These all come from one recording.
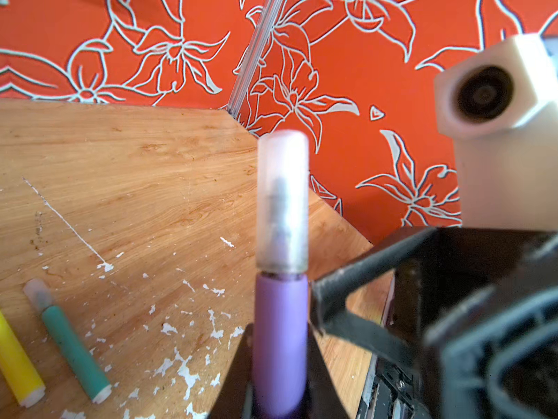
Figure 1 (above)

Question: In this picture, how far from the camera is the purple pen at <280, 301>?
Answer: 60 mm

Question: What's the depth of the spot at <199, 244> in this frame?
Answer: 380 mm

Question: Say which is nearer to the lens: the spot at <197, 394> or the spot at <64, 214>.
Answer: the spot at <197, 394>

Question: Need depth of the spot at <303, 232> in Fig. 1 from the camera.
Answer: 63 mm

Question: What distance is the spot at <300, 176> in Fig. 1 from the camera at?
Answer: 62 mm

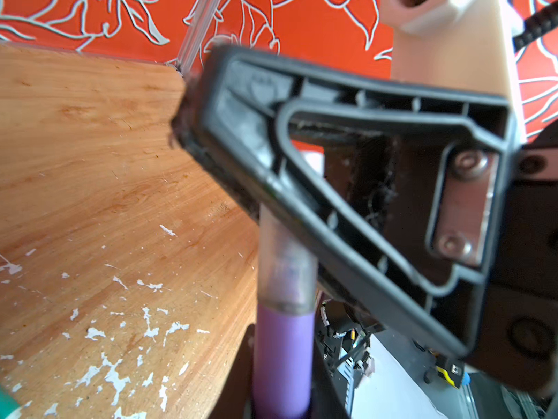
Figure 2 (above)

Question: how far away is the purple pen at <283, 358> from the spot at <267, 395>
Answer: 10 mm

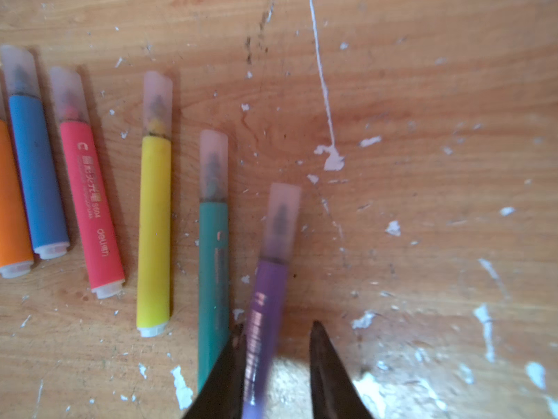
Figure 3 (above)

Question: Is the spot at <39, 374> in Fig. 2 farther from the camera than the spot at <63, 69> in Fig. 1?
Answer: nope

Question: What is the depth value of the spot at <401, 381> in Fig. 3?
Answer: 114 mm

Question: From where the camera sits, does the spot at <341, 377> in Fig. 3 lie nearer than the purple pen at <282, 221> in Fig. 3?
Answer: yep

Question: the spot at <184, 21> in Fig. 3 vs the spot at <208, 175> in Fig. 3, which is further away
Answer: the spot at <184, 21> in Fig. 3

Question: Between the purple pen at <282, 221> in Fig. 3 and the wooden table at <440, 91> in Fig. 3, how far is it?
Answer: 101 mm

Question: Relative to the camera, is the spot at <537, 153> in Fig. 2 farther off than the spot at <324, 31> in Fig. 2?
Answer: nope

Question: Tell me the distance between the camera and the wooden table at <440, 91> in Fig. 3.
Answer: 120 mm

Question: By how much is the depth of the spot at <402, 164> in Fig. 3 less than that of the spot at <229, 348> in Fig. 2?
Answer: 225 mm

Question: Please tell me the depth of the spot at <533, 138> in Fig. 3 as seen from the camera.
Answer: 113 mm

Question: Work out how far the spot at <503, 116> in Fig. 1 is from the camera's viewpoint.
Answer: 100 mm

